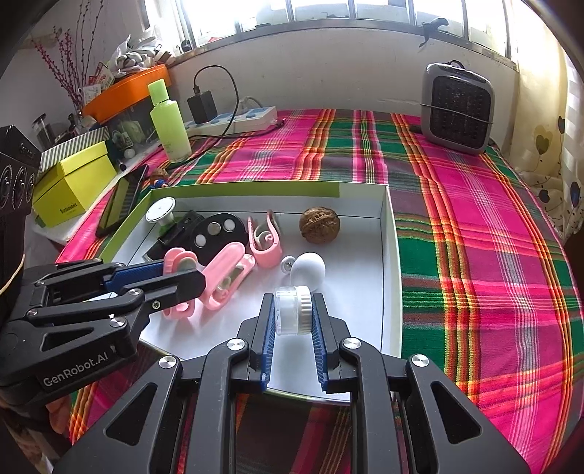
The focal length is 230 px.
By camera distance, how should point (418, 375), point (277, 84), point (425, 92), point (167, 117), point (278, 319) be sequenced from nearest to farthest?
point (418, 375) < point (278, 319) < point (425, 92) < point (167, 117) < point (277, 84)

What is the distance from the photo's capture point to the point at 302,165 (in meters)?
0.25

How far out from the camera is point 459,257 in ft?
0.46

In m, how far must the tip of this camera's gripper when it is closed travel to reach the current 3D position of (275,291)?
0.02

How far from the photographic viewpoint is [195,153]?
1.150ft

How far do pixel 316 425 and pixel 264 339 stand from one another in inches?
2.62

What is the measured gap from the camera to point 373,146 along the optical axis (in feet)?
0.88

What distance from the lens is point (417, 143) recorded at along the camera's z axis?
10.65 inches

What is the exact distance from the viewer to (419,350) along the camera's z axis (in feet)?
0.35

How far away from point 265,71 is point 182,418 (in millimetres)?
615

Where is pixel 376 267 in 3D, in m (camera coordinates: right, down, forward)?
(0.060, 0.016, 0.150)

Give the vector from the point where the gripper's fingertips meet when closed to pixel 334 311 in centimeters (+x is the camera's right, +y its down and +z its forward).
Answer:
(2.7, 0.6, 0.5)

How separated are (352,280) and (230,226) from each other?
0.10 metres

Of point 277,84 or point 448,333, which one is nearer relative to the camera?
point 448,333

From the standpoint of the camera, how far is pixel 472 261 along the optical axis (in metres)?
0.14

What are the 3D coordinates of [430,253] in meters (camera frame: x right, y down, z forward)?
(0.109, 0.007, 0.151)

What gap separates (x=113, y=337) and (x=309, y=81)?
1.878 ft

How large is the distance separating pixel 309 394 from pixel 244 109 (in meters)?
0.46

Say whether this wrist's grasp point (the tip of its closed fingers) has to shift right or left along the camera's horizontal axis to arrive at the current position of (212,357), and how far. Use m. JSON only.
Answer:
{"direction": "left", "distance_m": 0.028}

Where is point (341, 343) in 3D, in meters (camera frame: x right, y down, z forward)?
(0.019, 0.037, 0.077)

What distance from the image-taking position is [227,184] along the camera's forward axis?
0.616 ft

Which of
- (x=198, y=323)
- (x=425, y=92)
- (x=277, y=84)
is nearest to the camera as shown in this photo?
(x=198, y=323)

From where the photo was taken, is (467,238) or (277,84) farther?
(277,84)

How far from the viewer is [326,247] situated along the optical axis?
6.63 inches

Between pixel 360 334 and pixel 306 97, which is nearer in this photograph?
pixel 360 334

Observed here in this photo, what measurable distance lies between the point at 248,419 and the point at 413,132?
418 mm

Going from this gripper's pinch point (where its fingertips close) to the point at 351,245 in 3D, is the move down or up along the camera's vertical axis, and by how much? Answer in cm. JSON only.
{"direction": "up", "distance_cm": 3.6}
